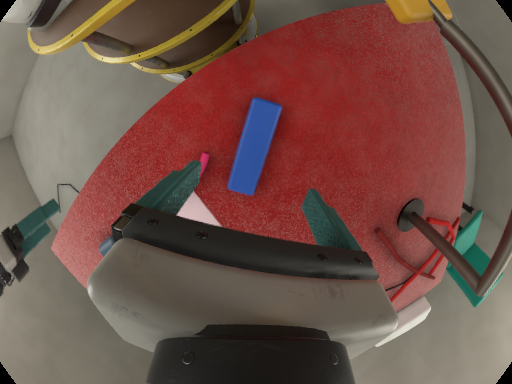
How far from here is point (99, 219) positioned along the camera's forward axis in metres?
0.449

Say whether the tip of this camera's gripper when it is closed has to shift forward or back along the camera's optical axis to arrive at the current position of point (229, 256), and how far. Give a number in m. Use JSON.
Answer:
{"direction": "back", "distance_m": 0.125}

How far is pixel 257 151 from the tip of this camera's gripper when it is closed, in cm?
18.6

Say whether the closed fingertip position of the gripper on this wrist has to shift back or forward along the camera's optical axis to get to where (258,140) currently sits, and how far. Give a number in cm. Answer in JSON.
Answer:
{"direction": "forward", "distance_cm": 16.2}

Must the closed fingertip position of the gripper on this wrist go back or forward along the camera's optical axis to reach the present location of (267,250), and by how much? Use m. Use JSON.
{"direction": "back", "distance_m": 0.117}

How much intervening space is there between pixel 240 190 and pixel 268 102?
0.188m

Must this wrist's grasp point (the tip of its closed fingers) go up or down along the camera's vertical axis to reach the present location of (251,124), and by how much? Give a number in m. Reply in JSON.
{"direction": "up", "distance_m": 0.121}

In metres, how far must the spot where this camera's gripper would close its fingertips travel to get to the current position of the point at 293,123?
0.222

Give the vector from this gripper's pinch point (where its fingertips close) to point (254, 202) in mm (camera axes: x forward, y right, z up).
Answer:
(235, -1, -30)

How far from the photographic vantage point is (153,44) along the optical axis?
0.984 feet

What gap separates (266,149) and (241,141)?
51 mm

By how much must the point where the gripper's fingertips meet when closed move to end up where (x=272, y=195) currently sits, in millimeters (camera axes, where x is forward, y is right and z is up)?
(228, 39, -14)

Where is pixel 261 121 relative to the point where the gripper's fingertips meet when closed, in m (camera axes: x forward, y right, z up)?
(0.147, 0.012, 0.127)

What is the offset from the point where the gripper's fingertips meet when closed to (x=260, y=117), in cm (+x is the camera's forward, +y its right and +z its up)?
(14.4, 1.0, 13.4)

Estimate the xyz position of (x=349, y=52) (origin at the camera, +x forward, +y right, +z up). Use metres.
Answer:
(0.278, 0.198, 0.295)

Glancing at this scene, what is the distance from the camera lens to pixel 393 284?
60.0 centimetres

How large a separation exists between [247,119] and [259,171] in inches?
4.22

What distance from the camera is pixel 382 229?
0.462m

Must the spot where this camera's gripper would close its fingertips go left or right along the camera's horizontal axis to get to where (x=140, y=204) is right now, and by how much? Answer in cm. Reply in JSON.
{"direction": "left", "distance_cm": 6.1}

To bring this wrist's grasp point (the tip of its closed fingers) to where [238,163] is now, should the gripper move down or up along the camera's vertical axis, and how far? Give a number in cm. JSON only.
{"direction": "up", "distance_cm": 5.1}
